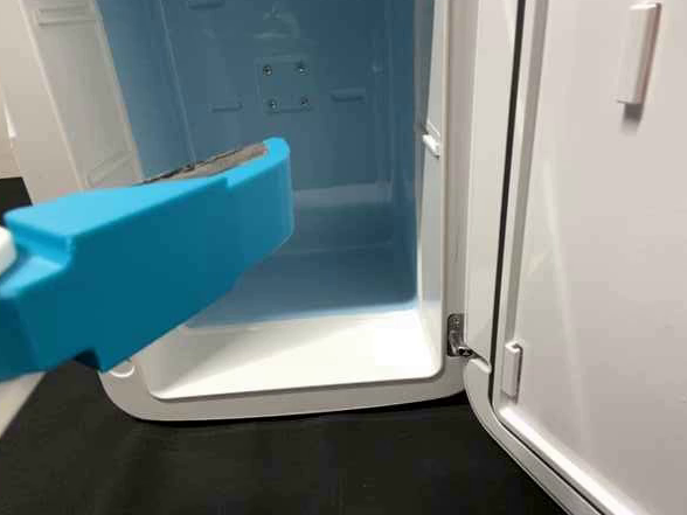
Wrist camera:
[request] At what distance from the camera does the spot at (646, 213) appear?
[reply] 0.207 metres
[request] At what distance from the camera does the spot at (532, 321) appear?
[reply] 0.285 metres
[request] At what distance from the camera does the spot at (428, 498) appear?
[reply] 0.317 metres
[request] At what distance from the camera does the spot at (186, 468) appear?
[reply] 0.353 metres
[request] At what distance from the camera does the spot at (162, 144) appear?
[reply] 0.406 metres
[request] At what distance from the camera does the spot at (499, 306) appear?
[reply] 0.300 metres
